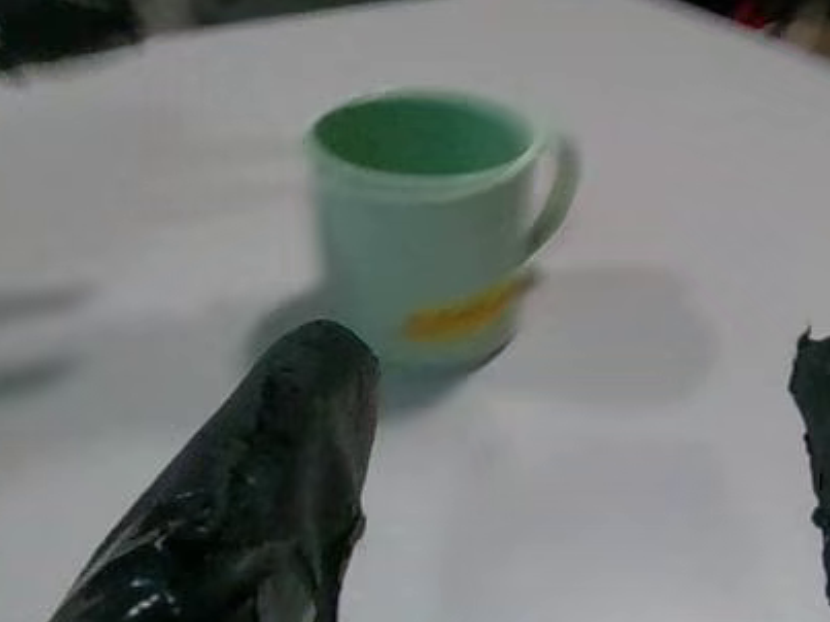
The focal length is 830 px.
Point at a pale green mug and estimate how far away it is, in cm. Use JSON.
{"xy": [431, 235], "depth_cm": 26.9}
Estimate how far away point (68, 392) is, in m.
0.292
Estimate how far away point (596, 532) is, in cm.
25.4
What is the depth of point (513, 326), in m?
0.323
